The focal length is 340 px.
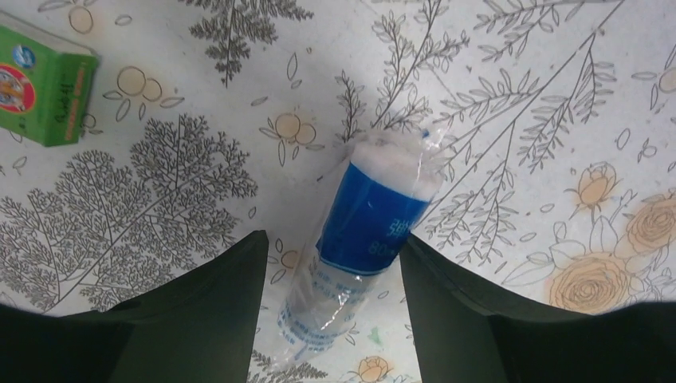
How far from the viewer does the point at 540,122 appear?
13.6 centimetres

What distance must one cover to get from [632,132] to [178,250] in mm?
200

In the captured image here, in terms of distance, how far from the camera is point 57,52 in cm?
10.7

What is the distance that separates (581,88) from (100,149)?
7.53 inches

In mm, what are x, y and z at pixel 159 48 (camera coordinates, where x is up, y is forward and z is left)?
(53, 123, 65)

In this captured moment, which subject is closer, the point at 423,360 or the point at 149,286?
the point at 423,360

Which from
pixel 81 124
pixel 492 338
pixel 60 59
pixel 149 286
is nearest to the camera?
pixel 492 338

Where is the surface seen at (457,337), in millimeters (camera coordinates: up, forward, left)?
(-32, 77, -27)

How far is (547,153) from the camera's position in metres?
0.141

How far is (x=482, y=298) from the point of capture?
0.077m

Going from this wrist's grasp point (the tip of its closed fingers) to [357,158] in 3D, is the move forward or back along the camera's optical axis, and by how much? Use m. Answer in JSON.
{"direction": "back", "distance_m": 0.032}

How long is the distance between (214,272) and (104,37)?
0.095 m

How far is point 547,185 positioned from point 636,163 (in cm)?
3.8

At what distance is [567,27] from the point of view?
0.124 metres

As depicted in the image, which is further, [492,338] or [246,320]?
[246,320]

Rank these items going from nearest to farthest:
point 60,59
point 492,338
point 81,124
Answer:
point 492,338 < point 60,59 < point 81,124

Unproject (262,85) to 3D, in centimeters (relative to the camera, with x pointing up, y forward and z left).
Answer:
(4.1, 12.9, 2.9)

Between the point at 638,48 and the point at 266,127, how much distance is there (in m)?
0.143

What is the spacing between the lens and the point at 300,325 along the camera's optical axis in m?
0.133

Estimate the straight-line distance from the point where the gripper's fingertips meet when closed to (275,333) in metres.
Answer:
0.065

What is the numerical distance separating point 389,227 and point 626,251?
0.419 ft

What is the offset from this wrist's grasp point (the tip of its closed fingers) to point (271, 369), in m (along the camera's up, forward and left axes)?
(-0.074, 0.033, 0.034)

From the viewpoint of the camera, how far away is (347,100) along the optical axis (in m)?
0.132

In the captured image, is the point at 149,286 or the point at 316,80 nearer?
the point at 316,80

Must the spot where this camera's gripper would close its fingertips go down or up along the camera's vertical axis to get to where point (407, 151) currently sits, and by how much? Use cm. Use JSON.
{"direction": "up", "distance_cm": 3.6}

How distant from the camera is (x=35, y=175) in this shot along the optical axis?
0.139 meters

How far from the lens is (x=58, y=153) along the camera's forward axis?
0.136m
